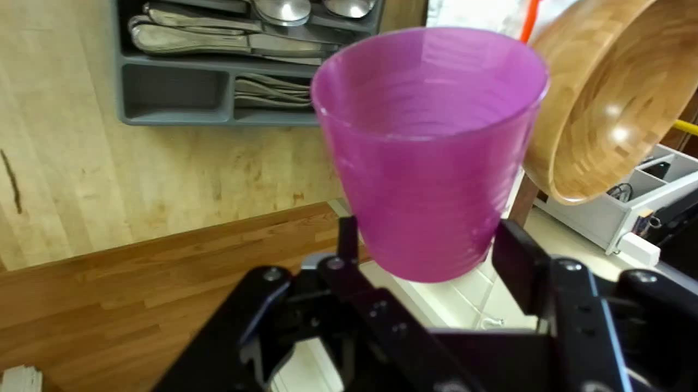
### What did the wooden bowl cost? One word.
Unknown

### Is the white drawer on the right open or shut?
It's open

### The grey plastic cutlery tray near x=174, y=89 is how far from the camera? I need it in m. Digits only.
0.483

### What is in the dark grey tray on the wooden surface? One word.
Cutlery

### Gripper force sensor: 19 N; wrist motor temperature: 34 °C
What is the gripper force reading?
19 N

